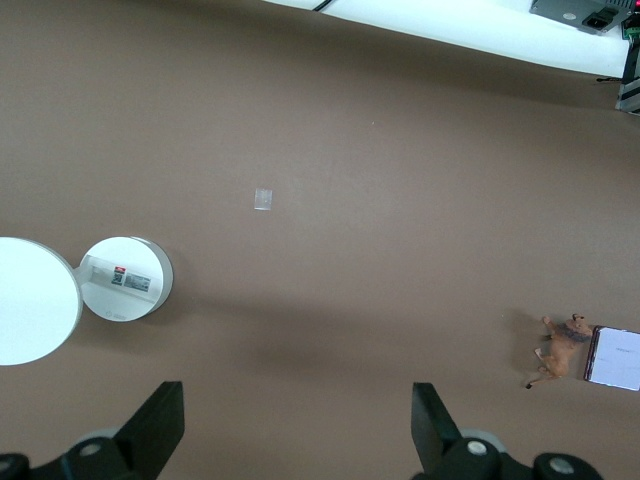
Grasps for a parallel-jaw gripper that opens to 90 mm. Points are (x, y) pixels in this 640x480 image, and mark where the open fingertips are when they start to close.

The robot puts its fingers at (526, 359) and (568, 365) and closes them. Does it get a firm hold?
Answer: Yes

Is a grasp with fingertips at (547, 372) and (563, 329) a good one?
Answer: No

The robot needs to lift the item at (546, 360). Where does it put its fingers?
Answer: [[532, 348], [577, 352]]

